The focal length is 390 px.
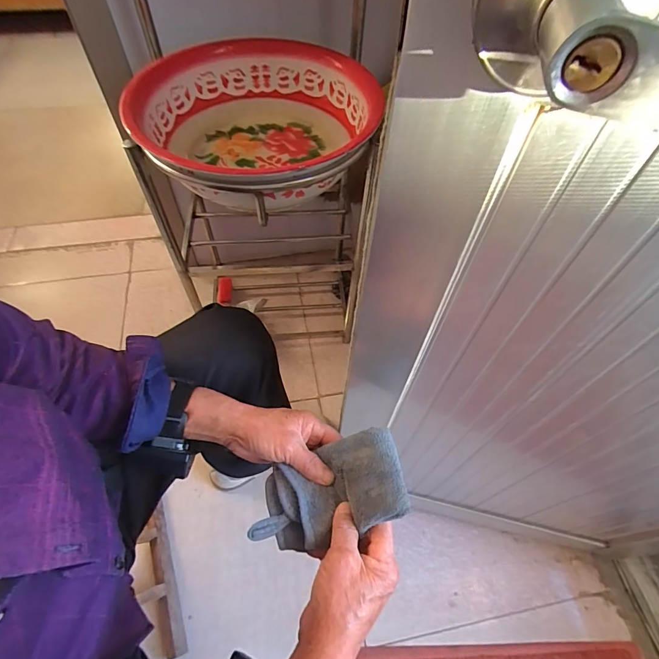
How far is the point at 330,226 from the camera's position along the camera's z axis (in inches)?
38.58

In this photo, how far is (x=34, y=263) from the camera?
1.186 metres

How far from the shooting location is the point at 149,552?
30.02 inches

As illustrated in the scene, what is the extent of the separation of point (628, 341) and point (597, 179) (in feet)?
0.494

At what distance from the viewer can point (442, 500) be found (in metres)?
0.763

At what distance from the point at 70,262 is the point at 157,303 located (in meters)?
0.301

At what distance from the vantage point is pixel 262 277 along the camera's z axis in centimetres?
115.0

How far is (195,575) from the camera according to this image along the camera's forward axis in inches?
30.47

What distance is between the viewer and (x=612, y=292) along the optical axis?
0.258 m

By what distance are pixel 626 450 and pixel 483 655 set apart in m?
0.545

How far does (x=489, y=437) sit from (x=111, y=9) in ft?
2.944

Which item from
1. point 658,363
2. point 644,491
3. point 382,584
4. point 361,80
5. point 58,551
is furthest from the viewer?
point 361,80

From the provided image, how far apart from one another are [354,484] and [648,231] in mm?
320

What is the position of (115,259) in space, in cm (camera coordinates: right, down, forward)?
(-67.2, -22.1, 121.3)

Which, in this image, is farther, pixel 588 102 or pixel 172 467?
pixel 172 467

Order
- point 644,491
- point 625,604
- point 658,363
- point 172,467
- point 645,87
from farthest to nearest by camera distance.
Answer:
point 625,604
point 644,491
point 172,467
point 658,363
point 645,87

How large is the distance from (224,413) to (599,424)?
1.289 feet

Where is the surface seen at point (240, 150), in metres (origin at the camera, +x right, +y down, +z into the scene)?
(-0.151, -0.302, 0.653)

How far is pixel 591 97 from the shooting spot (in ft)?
0.373

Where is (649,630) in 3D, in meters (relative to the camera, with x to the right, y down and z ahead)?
(0.602, 0.566, 0.738)

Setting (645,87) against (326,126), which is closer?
(645,87)

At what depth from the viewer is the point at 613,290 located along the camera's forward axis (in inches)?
10.06

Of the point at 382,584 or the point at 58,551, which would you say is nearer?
the point at 58,551
